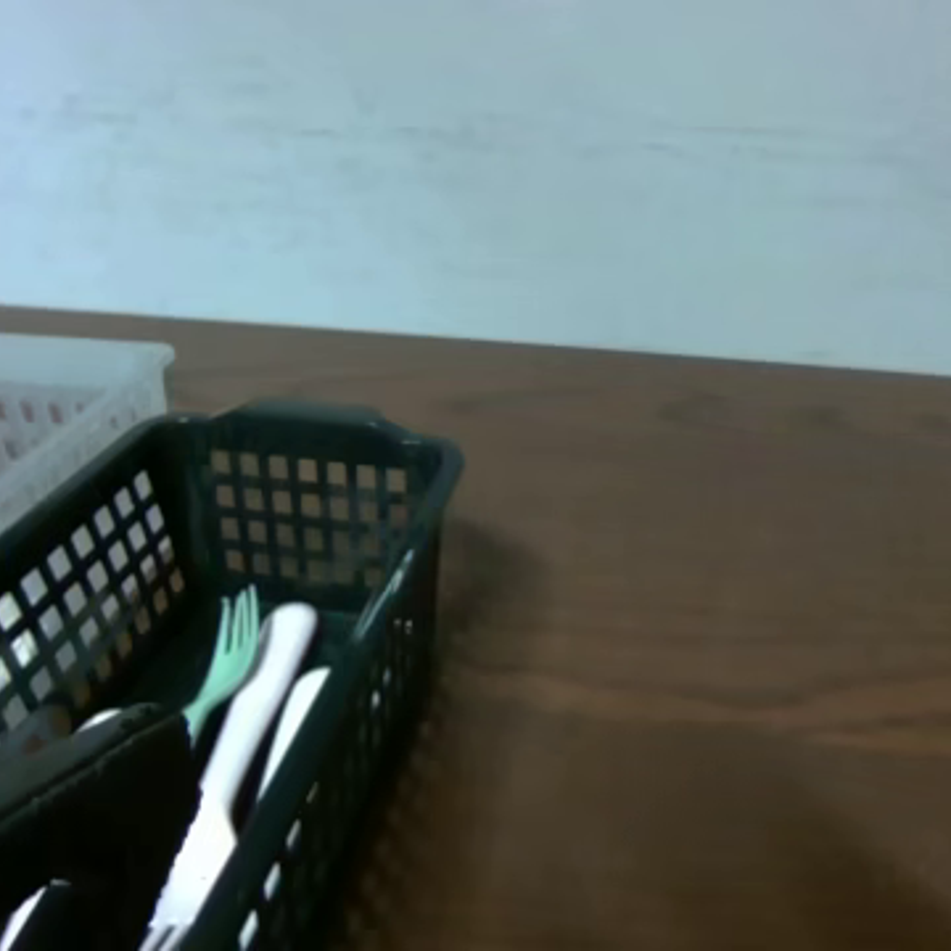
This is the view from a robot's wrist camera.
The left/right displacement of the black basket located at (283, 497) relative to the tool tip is 5.0 inches to the left.
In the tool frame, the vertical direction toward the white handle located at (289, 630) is down.
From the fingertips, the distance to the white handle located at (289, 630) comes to 10.7 inches.
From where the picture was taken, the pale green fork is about 13.3 inches away.
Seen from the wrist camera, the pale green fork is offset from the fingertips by 5.6 inches to the left.
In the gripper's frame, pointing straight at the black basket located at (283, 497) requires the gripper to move down.
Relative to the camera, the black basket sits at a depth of 13.9 inches.
